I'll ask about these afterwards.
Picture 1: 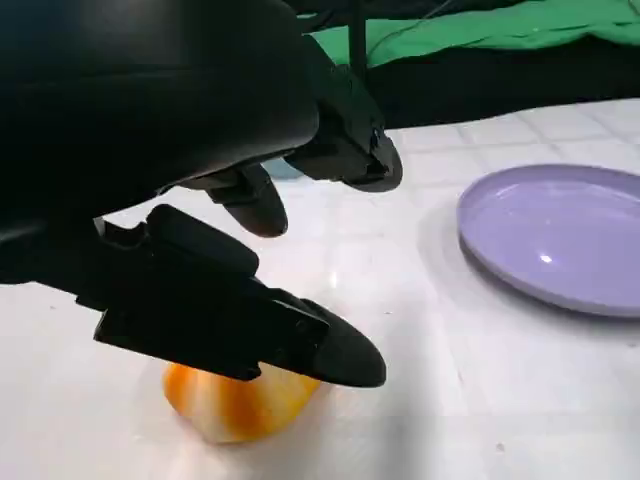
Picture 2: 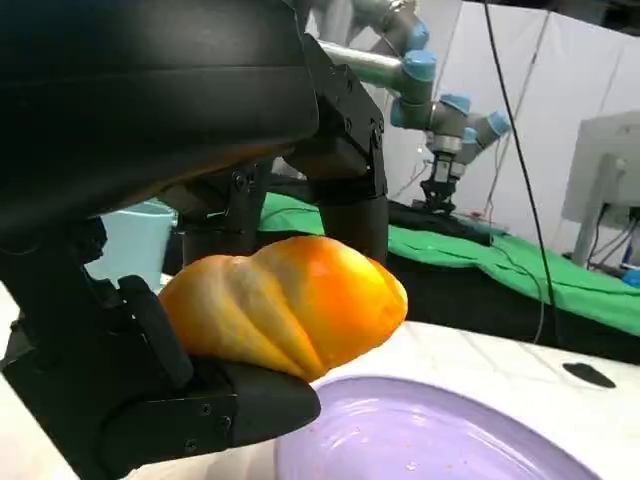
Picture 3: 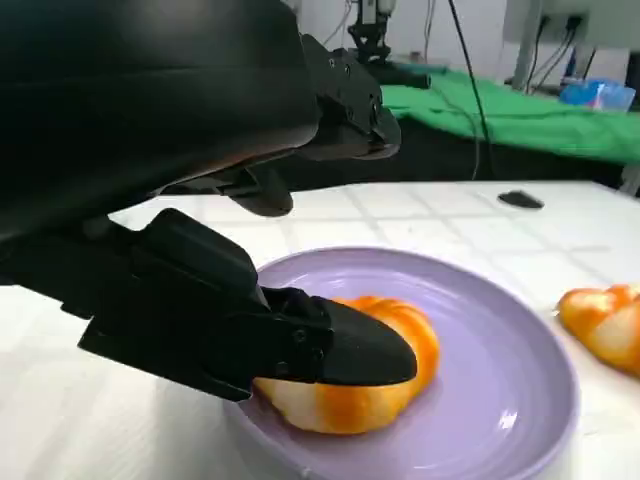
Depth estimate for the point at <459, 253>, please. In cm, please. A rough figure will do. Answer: 38 centimeters
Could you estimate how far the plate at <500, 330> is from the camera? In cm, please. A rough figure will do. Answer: 26 centimeters
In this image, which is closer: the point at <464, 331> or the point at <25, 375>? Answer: the point at <25, 375>
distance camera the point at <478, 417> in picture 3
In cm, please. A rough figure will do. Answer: 20 centimeters
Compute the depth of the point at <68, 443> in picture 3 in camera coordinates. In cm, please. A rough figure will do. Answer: 18 centimeters
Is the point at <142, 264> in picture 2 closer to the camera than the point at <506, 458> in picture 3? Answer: nope
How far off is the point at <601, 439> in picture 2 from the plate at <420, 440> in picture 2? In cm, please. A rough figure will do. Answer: 19 centimeters
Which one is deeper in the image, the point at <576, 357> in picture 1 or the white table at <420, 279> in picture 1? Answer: the white table at <420, 279> in picture 1
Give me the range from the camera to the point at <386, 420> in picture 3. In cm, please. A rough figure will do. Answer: 18 centimeters
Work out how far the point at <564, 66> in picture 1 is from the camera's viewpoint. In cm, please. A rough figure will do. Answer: 56 centimeters
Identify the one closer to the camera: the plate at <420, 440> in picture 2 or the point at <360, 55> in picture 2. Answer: the plate at <420, 440> in picture 2
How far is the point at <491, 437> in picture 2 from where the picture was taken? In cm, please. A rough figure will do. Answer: 28 centimeters
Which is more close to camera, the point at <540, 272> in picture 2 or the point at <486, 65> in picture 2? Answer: the point at <540, 272> in picture 2
